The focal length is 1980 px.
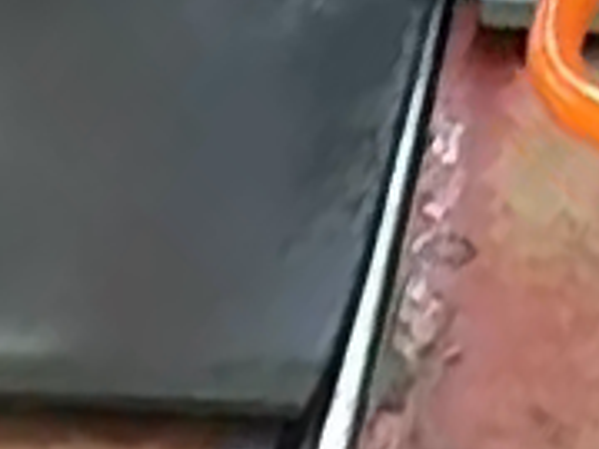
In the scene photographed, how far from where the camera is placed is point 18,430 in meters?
0.655

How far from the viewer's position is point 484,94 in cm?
86.3

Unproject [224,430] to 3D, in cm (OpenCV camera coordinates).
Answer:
(-2.4, 6.6, 64.0)

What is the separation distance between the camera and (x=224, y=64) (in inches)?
32.75

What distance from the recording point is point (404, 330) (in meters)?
0.703

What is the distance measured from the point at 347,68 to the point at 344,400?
0.193 metres

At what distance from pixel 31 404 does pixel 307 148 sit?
181 mm

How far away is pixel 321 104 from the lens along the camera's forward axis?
30.75 inches

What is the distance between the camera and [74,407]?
0.655 meters

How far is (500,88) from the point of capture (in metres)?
0.855

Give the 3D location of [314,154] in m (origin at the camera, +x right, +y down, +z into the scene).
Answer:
(0.006, -0.028, 0.780)

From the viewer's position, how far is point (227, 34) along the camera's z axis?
2.766 feet

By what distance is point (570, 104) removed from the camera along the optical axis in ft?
0.895

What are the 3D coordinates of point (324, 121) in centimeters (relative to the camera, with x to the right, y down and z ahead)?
(1.0, -4.0, 77.7)
